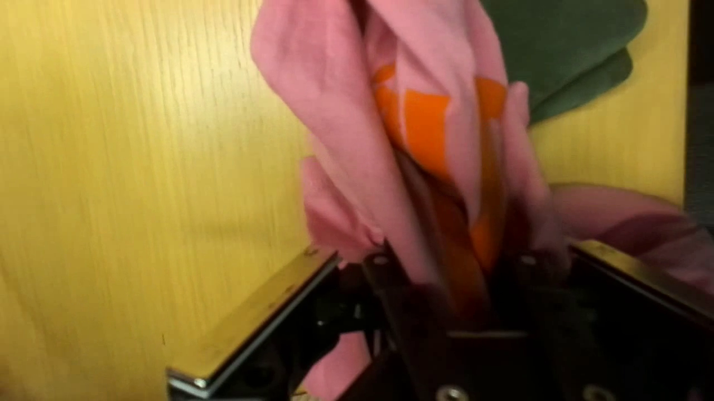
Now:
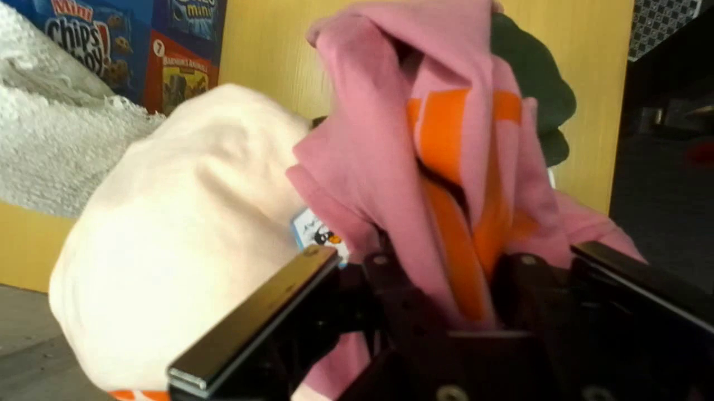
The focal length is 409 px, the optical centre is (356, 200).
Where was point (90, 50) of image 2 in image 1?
out of view
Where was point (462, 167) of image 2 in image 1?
moved
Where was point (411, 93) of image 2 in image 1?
moved
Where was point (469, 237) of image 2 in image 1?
moved
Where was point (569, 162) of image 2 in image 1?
hidden
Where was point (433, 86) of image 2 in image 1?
moved
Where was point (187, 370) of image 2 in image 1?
on the gripper
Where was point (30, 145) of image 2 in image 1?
out of view
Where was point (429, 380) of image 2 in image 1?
on the gripper
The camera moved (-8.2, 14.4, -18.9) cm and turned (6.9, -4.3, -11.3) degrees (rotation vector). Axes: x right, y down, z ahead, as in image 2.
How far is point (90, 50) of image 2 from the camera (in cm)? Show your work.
Same point in image 1: out of view, so can't triangulate
Depth by eye ≈ 29.5 cm
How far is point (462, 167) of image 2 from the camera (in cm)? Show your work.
Same point in image 1: it moved, so can't triangulate
Depth by eye ≈ 13.0 cm
